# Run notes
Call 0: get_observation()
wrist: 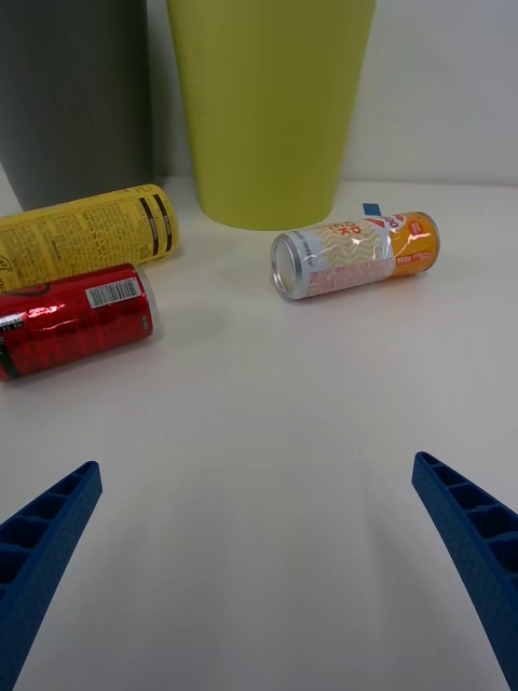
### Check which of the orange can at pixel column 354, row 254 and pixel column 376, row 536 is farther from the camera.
The orange can at pixel column 354, row 254.

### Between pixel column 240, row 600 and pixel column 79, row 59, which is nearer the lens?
Pixel column 240, row 600.

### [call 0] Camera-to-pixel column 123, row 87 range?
Approx. 15.8 inches.

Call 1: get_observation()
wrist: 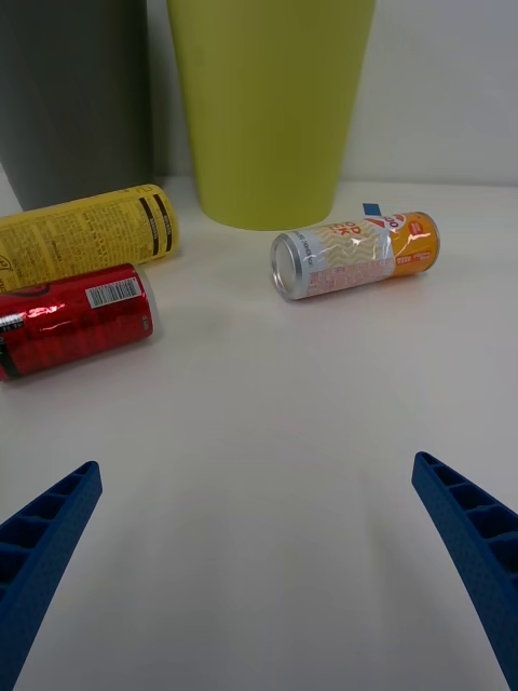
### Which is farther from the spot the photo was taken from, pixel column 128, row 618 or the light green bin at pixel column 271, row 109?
The light green bin at pixel column 271, row 109.

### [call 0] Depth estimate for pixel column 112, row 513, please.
Approx. 7.8 inches.

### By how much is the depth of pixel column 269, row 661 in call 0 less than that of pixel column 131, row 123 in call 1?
10.9 inches.

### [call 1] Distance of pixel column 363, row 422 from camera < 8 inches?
Nope.

